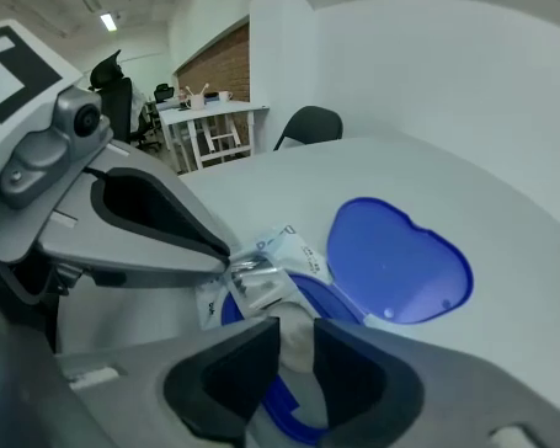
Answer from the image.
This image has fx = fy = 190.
Query: What's the depth of the spot at pixel column 179, row 211 in this frame?
Result: 0.113 m
Query: What's the depth of the spot at pixel column 451, row 140 in this frame?
Result: 0.467 m
Query: in the picture how much farther away the spot at pixel column 305, row 104 is than the spot at pixel column 358, row 302
Result: 0.870 m
Query: Is the spot at pixel column 264, row 198 more distant from the camera than 0.5 m?
Result: no
Query: So how far away from us is the spot at pixel column 347, row 294 in this picture?
Result: 0.113 m
Query: camera to the spot at pixel column 198, row 192 distance pls
Result: 0.261 m
Query: Report the point-to-point distance between the spot at pixel column 347, row 294 and the spot at pixel column 264, row 198.
Result: 0.169 m
